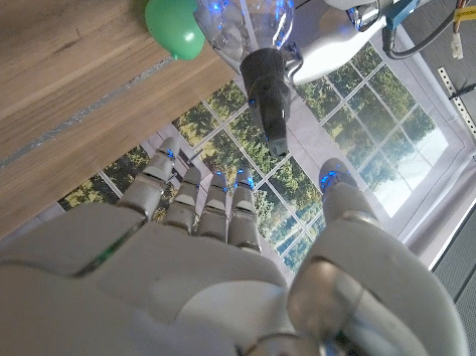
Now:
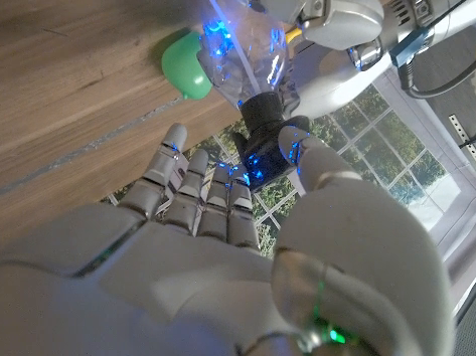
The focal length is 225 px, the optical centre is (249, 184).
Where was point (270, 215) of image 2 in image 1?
[266, 181]
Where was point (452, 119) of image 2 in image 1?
[441, 71]
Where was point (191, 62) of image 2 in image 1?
[179, 16]
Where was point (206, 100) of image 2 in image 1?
[197, 60]
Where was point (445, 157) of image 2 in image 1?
[435, 111]
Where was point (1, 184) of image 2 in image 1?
out of view
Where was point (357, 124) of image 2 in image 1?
[350, 81]
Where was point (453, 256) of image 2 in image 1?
[438, 207]
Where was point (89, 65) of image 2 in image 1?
[62, 23]
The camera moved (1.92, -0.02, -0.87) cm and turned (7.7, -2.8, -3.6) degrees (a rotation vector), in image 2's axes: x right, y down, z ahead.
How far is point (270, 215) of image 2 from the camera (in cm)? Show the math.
In image 1: (266, 181)
Lens distortion: small
With the camera's turn undone = (266, 181) rotated by (-7.7, 2.8, 3.6) degrees = (276, 213)
Disparity in x = 276 - 270 = 6 px, too small to triangulate
Estimated depth ≈ 68.5 cm
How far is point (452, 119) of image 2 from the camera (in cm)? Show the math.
In image 1: (441, 71)
Lens distortion: small, but non-square pixels can throw off triangulation
Estimated depth ≈ 172.4 cm
